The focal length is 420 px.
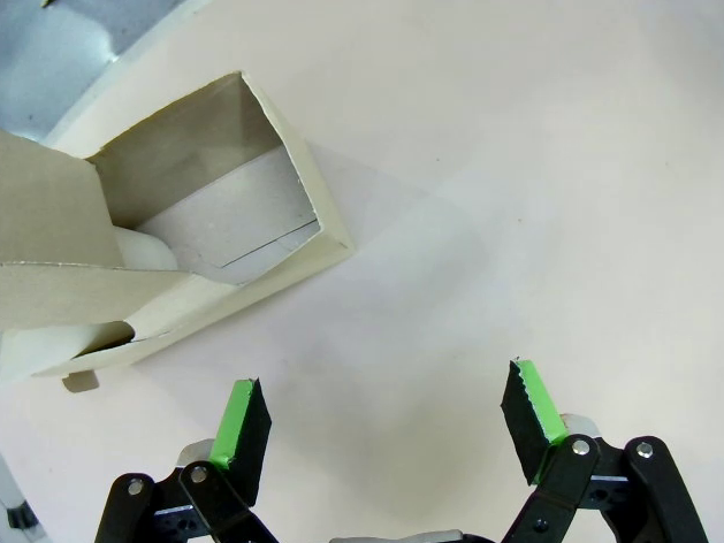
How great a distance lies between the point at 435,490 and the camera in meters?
0.221

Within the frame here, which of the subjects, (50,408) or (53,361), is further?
(50,408)

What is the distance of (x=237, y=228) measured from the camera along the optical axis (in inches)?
9.78

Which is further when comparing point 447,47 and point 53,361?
point 447,47

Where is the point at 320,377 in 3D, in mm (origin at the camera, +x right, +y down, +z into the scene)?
(-24, 61, 235)

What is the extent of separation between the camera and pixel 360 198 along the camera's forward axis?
240 millimetres

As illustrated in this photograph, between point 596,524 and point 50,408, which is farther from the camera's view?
point 50,408

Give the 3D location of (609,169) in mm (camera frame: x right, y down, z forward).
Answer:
(153, -63, 222)

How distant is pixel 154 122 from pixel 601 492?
0.216 meters

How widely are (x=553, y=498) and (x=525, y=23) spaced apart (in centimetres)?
28.1

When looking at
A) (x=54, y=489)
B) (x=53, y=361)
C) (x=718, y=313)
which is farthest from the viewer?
(x=54, y=489)

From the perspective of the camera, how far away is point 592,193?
0.222 metres

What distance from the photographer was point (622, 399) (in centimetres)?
21.1

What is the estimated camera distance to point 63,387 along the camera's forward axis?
0.261 m

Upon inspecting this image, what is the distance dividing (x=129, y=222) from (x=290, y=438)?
17.4 centimetres

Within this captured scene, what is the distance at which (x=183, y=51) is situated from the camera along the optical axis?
0.268m

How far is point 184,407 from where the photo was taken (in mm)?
245

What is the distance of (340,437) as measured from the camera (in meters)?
0.231

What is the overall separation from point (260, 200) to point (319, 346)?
9.5cm

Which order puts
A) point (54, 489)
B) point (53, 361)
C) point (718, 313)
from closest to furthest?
point (53, 361)
point (718, 313)
point (54, 489)

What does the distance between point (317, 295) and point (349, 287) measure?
0.019 meters

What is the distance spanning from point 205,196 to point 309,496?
0.200m

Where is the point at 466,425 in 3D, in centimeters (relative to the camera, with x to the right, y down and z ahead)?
(6.0, 8.7, 22.2)
